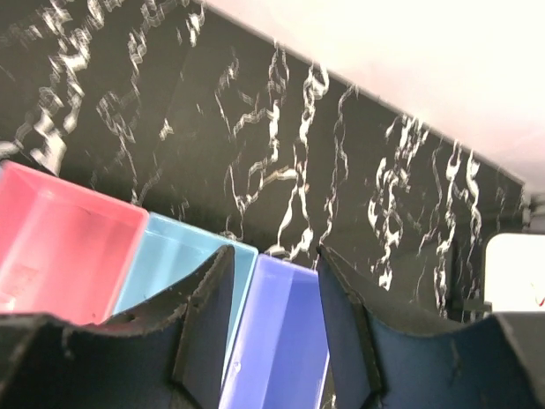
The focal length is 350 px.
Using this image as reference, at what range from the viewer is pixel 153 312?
80mm

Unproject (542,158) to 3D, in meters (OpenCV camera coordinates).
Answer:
(0.355, -0.061, 0.443)

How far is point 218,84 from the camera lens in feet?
1.03

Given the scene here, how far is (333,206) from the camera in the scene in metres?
0.35

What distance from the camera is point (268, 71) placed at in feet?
1.12

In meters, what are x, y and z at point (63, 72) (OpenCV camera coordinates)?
(-0.157, -0.099, 0.261)

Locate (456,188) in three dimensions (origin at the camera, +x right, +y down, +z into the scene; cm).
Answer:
(23.8, -2.1, 44.0)

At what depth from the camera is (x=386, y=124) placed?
40.1cm

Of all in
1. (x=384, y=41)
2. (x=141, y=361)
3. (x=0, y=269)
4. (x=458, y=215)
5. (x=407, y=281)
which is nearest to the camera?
(x=141, y=361)

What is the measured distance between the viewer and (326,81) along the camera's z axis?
371mm

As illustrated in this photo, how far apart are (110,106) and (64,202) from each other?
0.273 feet

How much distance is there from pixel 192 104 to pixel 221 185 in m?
0.07

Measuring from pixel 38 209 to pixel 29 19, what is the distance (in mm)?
142

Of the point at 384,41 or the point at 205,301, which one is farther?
the point at 384,41

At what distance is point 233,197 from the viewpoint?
1.001ft

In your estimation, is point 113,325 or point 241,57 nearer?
point 113,325

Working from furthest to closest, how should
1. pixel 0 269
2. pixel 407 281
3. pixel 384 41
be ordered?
pixel 407 281
pixel 384 41
pixel 0 269

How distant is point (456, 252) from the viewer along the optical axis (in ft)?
1.39

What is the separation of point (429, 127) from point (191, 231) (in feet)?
1.15

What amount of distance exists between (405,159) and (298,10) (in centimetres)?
20.5

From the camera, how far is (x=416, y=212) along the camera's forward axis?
1.320 feet

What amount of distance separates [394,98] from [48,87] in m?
0.34

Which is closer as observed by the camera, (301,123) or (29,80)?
(29,80)
